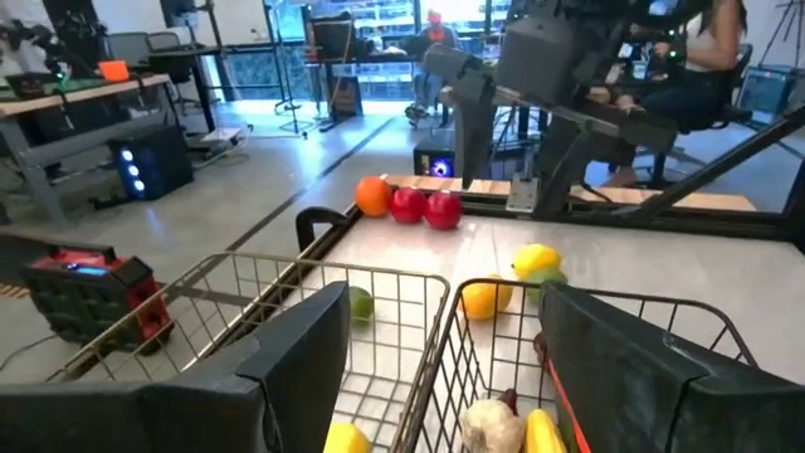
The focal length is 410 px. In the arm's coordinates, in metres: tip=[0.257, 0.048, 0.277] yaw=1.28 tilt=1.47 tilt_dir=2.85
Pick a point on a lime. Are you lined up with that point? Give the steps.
Lime: at (361, 301)
Spot straight below the gripper: below the picture
Gap right in the picture ~ -0.075 m
Gap up in the picture ~ 0.335 m
Picture right, in the arm's axes = (cos(yaw), sin(yaw)) = (cos(1.28), sin(1.28)) = (0.287, 0.958)
Picture up, in the arm's axes = (-sin(yaw), cos(yaw)) = (-0.958, 0.287)
Move = gap right * picture right + gap up * picture up = -0.075 * (0.287, 0.958) + 0.335 * (-0.958, 0.287) = (-0.342, 0.024) m
Target = tip + move = (0.257, 0.048) + (-0.342, 0.024) = (-0.085, 0.072) m
Length of the move = sqrt((-0.342)**2 + 0.024**2) = 0.343 m
Lined up (within 0.02 m)? 0.343 >= 0.02, so no
